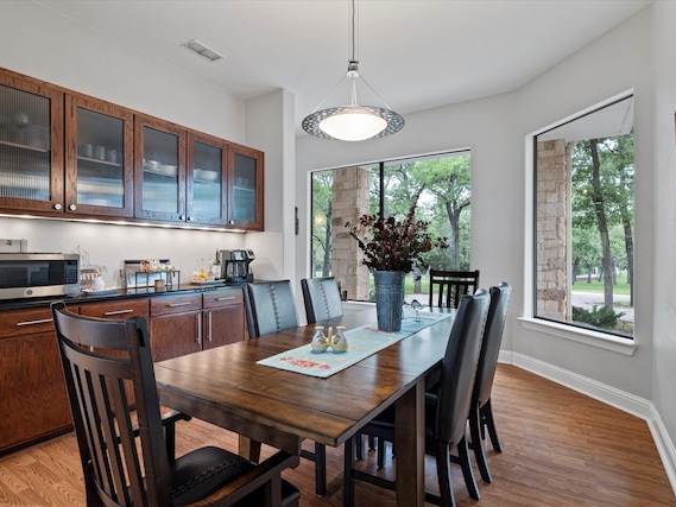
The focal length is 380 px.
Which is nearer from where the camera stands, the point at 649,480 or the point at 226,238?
the point at 649,480

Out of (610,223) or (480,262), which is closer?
(610,223)

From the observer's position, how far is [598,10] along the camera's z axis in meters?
2.92

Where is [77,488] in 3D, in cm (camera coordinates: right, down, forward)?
(-137, 124, 196)

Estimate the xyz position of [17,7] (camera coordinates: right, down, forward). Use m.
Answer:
(-2.30, -1.76, 2.65)

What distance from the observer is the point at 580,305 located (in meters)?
3.74

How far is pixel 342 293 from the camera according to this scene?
553 centimetres

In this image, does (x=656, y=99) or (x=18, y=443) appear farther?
(x=656, y=99)

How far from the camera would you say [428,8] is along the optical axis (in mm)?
2830

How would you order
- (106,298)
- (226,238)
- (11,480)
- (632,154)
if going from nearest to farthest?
(11,480) < (106,298) < (632,154) < (226,238)

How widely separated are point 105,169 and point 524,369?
440 centimetres

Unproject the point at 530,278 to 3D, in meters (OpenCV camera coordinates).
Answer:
(2.07, 0.27, 4.18)

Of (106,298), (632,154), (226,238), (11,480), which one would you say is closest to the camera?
(11,480)

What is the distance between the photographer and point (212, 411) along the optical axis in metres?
1.23

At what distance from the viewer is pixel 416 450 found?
147 centimetres

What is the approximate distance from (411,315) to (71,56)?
335 cm

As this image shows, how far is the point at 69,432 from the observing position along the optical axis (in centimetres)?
253

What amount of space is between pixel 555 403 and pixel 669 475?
1.04 meters

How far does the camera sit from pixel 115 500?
1042 millimetres

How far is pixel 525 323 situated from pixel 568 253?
85cm

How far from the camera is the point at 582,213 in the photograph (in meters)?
3.73

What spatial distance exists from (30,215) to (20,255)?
0.31m

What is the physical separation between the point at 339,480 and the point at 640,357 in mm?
2551
